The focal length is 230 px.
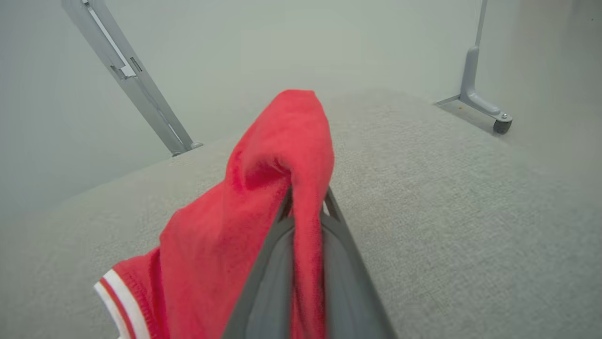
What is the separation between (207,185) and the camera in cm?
28.3

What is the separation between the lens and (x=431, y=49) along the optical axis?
2.417ft

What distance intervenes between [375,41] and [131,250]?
0.754 metres

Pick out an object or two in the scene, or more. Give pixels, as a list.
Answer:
- red cloth (282, 188)

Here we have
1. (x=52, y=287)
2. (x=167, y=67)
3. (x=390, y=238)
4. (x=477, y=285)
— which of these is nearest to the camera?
(x=477, y=285)

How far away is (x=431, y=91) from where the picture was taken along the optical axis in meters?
0.832

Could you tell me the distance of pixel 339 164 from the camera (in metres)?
0.261

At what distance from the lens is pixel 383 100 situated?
35.3 centimetres

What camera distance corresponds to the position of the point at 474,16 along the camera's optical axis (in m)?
0.700

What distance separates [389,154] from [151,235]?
0.888 ft

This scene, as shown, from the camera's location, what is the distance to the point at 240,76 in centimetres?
65.4

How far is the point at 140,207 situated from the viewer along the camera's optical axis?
0.930ft

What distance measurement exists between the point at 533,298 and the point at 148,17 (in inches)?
30.30

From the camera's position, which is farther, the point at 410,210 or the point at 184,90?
the point at 184,90

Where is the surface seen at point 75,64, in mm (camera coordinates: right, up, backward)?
(-542, 250, -530)

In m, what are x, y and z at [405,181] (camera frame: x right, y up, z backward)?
(0.102, -0.013, -0.224)

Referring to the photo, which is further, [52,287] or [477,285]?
[52,287]

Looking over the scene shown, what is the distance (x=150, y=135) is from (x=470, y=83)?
1.115 m
